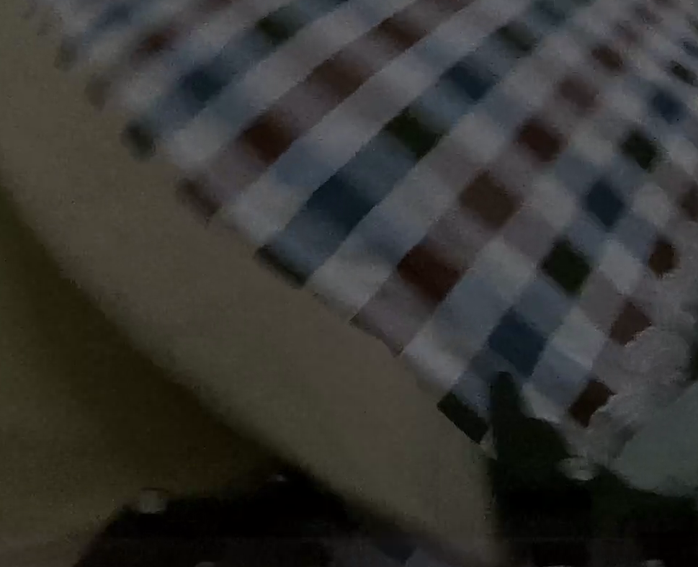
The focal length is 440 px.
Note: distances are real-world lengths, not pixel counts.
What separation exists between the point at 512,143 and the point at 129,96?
21.5cm

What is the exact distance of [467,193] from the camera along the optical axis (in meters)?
0.210

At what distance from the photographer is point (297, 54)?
8.81 inches

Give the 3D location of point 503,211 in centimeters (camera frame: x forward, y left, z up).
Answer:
(20.9, -7.6, 3.6)

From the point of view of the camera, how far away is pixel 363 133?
0.704 ft

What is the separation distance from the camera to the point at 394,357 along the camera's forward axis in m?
0.189

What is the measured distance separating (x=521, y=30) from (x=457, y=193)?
0.441 feet

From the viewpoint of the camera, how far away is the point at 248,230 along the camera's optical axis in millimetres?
201

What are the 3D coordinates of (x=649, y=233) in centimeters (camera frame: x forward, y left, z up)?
(20.8, -16.7, 2.8)

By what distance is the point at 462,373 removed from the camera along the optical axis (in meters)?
0.188

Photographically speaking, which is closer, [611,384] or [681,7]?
[611,384]

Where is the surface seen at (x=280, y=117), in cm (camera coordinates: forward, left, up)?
(21.4, 3.7, 8.3)

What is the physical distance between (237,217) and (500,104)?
0.152 metres

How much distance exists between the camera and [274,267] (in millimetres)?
198

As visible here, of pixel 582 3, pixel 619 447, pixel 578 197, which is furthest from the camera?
pixel 582 3

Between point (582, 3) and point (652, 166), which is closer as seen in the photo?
point (652, 166)

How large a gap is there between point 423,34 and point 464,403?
20.6 cm

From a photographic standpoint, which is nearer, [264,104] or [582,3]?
[264,104]

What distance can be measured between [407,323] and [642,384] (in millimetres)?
127

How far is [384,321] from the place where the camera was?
193 mm

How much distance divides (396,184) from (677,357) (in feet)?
0.583

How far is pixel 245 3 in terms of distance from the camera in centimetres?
23.3

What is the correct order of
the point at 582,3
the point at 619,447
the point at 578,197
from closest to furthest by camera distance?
the point at 619,447, the point at 578,197, the point at 582,3
